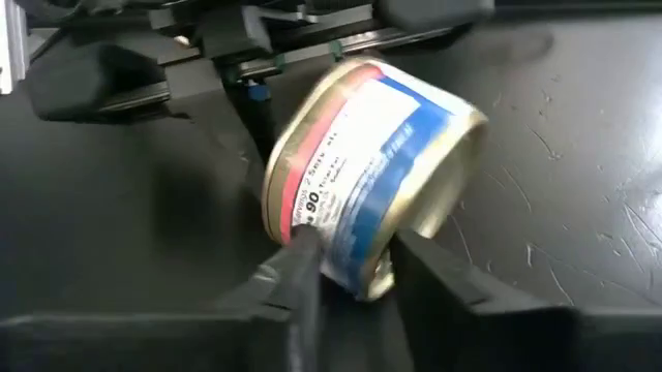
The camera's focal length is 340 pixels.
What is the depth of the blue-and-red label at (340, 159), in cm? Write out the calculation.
Physical span ≈ 3.5 cm
Opposite edges: (304, 139), (398, 191)
Span in the image = sqrt((398 - 304)^2 + (191 - 139)^2) = 107 px
Depth = focal length * physical span / span in the image = 340 * 3.5 / 107 = 11.1 cm
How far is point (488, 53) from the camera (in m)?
0.283
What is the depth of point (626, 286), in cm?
14.7
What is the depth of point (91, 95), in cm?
13.3
